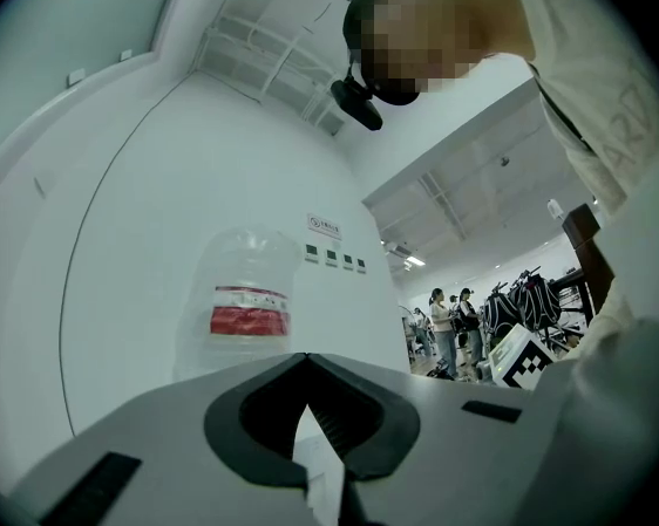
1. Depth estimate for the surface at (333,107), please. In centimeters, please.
178.4 cm
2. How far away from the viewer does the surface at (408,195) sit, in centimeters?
359.8 cm
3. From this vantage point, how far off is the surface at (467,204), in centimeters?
386.8 cm
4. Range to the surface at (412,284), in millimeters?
5873 mm
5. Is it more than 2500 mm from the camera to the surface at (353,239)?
No
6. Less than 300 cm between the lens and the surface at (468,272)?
No
